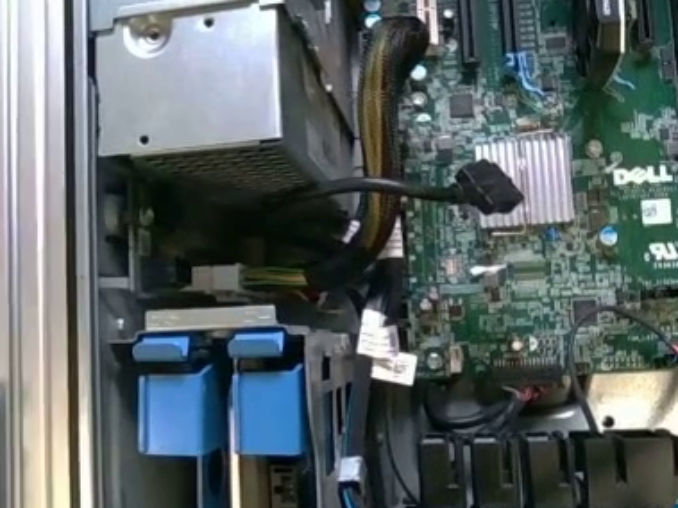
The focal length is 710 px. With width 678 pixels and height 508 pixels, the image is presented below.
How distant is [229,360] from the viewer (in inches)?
9.54

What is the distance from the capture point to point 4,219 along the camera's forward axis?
1.393 ft

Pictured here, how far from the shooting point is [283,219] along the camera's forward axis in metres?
0.31

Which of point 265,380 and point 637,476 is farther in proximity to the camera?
point 637,476

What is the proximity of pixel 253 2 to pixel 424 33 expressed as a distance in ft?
0.33

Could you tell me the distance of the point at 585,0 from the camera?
0.30 m

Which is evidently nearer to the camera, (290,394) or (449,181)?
(290,394)

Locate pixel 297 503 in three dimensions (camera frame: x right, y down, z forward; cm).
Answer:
(-1.3, 8.0, 22.2)

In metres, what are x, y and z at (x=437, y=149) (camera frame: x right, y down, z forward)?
(0.050, -0.053, 0.362)

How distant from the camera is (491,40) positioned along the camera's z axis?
1.193 feet

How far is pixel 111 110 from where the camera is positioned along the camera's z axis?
0.762 ft

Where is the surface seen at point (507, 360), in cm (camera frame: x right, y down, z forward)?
(8.2, 5.2, 34.4)

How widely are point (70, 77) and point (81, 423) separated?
4.43 inches

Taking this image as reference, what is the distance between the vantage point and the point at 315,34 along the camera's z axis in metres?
0.28

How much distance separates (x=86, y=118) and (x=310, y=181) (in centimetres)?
8.7

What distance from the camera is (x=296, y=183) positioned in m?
0.28

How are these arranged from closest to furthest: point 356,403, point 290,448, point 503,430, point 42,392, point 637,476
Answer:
point 290,448
point 637,476
point 356,403
point 503,430
point 42,392

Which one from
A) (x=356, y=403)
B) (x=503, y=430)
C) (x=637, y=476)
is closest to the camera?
(x=637, y=476)

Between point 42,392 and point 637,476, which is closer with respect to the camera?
point 637,476

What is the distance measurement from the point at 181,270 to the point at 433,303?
0.470 feet

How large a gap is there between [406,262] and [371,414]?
0.08 meters

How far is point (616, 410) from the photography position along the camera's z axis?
1.150ft
